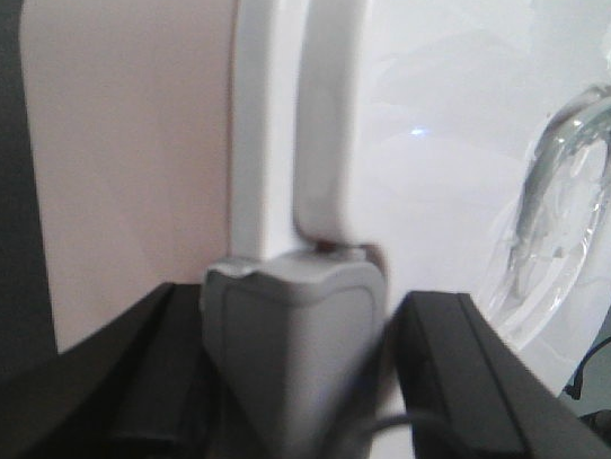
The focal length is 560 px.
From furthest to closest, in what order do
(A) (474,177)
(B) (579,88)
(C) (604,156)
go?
(C) (604,156)
(B) (579,88)
(A) (474,177)

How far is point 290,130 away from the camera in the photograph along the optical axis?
0.287ft

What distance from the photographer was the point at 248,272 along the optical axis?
3.38 inches

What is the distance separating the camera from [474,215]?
136 mm

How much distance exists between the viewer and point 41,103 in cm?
11.4

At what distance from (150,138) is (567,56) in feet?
0.384

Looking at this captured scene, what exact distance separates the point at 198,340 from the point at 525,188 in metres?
0.116

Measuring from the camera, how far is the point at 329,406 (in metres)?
0.097

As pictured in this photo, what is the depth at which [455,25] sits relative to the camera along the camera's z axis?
10.1cm

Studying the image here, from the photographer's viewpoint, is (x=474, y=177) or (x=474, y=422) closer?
(x=474, y=422)

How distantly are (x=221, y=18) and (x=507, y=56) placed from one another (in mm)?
69

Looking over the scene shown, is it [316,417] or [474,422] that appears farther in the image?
[316,417]

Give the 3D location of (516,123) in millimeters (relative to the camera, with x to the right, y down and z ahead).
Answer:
(54, -27, 140)

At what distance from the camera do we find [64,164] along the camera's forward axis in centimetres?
11.7

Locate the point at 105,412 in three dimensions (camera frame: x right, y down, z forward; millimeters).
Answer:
(-26, 24, 74)

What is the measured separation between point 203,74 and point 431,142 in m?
0.047

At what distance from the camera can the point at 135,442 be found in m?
0.070

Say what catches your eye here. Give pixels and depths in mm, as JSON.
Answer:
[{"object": "curved recessed handle", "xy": [572, 186], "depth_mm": 195}, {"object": "grey latch", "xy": [297, 345], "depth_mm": 85}, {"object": "lid", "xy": [442, 86], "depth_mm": 104}]
